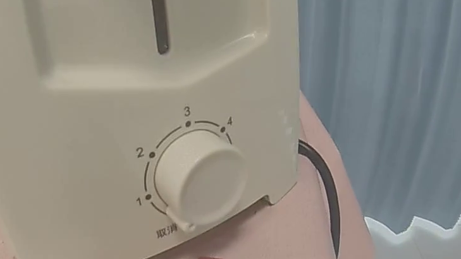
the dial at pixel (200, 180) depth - 10.0 centimetres.
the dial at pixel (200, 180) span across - 2.9 centimetres.
